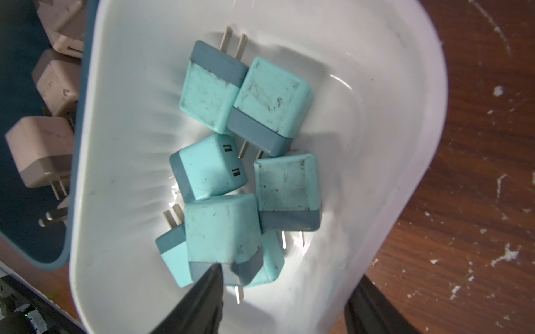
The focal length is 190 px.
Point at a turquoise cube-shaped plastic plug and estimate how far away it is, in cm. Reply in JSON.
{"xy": [207, 166], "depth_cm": 12.4}
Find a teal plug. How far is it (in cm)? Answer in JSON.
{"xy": [221, 218], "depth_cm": 10.6}
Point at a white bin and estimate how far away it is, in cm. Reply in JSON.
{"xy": [125, 284], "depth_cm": 14.6}
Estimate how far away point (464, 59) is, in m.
0.11
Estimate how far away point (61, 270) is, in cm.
26.7
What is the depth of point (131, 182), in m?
0.14
